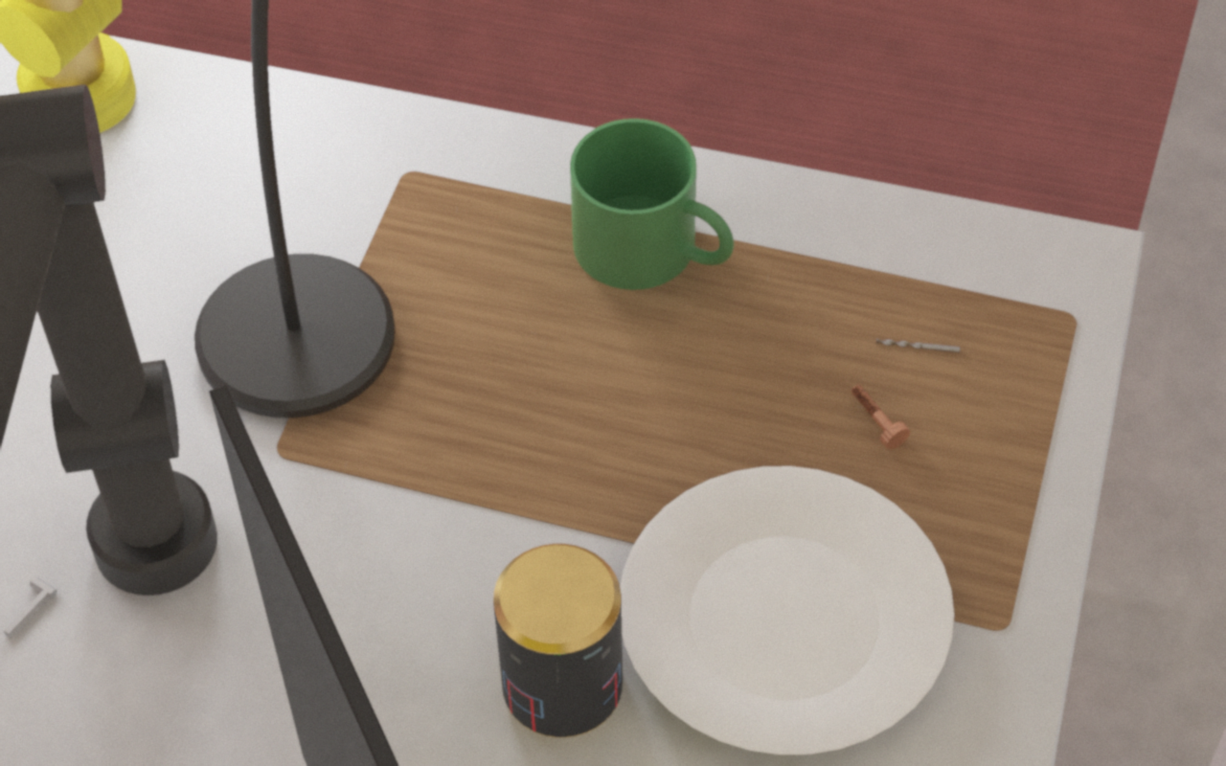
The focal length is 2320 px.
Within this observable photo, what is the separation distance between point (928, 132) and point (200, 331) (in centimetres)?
69.3

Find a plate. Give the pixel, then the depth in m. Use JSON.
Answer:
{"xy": [785, 610], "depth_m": 1.446}

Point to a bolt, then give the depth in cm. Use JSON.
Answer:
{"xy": [891, 430], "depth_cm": 151.0}

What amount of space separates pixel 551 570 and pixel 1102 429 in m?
0.414

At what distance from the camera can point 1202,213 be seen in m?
2.774

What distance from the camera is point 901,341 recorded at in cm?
157.2

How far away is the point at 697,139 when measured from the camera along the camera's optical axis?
2036 mm

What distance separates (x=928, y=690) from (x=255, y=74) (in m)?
0.545

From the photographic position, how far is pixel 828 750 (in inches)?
53.99

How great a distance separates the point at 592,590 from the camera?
4.377ft

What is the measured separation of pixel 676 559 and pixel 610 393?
0.145 meters

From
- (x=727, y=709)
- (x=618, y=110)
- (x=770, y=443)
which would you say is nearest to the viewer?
(x=727, y=709)

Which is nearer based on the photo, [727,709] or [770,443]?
[727,709]

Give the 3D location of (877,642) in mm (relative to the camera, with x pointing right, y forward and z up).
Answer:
(164, 1431, -160)

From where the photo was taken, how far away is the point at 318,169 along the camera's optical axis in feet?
5.499

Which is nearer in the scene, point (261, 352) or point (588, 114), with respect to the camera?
point (261, 352)

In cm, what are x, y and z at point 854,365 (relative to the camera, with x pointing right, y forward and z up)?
(16.3, 156.4, 1.2)

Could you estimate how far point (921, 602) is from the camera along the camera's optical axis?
1437 mm

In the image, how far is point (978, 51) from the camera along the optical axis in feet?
6.118
